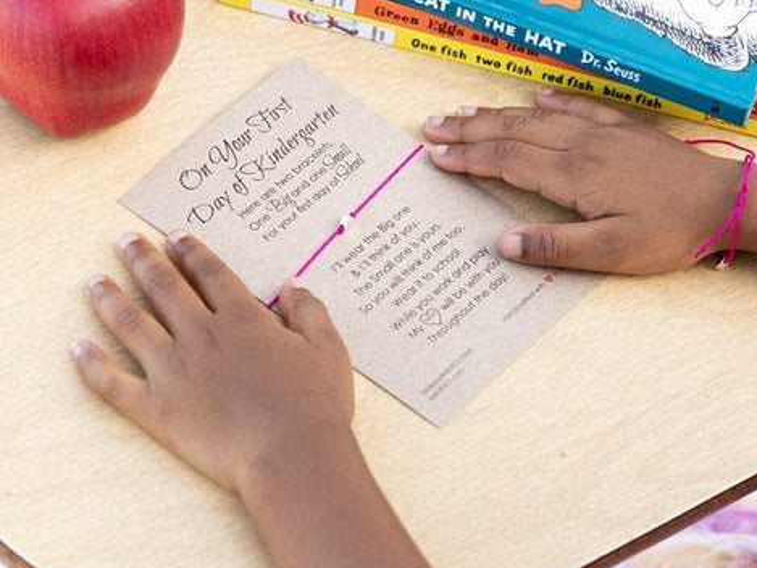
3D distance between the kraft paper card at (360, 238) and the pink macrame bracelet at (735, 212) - 13.7 cm.
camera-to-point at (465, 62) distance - 84.5 cm.
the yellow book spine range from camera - 84.1 cm.
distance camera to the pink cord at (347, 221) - 79.8 cm.
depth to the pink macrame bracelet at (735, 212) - 80.1 cm.
